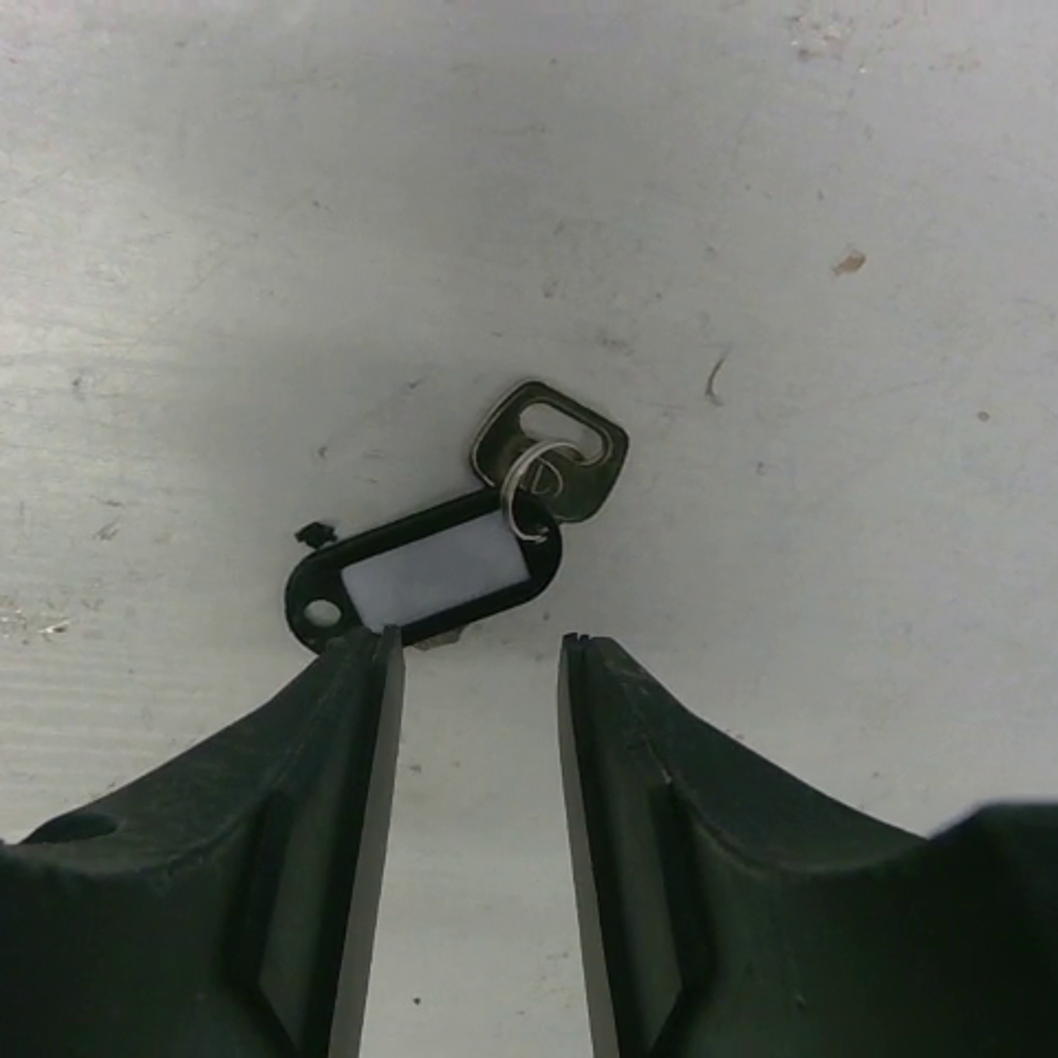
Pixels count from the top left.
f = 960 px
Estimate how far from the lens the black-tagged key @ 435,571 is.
16.5cm
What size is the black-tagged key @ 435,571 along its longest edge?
4.8cm
